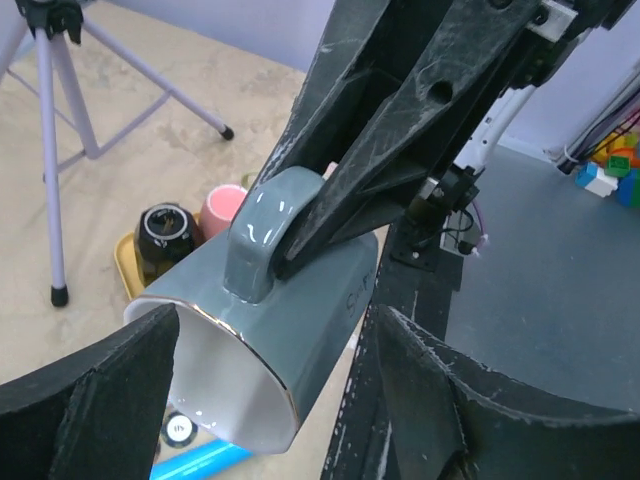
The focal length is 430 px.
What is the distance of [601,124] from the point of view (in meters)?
0.787

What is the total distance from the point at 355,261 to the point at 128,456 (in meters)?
0.111

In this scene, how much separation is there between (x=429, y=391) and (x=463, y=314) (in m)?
0.572

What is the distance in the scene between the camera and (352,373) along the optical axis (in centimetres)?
54.6

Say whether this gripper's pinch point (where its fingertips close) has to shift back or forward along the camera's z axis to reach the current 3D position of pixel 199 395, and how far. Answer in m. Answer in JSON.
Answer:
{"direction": "forward", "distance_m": 0.024}

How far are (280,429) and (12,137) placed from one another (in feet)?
2.287

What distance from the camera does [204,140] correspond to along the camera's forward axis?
2.331 ft

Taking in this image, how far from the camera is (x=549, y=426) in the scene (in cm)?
4.7

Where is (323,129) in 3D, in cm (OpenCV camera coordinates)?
(0.1, -4.0, 15.7)

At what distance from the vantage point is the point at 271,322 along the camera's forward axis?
0.465ft

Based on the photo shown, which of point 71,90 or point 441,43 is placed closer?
point 441,43

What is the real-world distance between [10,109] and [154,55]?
0.884ft

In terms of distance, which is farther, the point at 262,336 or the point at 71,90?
the point at 71,90

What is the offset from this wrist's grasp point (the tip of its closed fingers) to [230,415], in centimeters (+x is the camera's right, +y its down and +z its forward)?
(-2.1, 4.5, 2.3)

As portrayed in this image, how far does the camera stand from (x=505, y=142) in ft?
2.826

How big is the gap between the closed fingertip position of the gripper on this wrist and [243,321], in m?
0.014

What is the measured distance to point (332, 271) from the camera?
17.0cm

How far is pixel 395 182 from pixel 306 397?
3.36 inches

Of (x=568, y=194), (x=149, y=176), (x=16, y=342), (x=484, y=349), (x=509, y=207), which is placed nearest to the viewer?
(x=16, y=342)

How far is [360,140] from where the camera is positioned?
0.474 ft

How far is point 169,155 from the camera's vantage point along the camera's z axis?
67.7 centimetres

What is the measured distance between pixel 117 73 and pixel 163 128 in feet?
0.525

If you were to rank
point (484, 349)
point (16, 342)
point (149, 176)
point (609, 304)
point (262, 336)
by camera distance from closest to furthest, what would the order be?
point (262, 336), point (16, 342), point (484, 349), point (149, 176), point (609, 304)

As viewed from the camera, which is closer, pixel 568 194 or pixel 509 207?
pixel 509 207

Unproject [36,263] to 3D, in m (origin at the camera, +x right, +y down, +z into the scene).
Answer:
(-0.367, 0.030, 0.534)

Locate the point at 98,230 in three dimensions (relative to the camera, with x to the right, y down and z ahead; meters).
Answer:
(-0.307, -0.013, 0.578)

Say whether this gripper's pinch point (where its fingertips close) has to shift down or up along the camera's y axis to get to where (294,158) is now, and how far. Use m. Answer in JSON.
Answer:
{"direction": "up", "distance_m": 0.054}
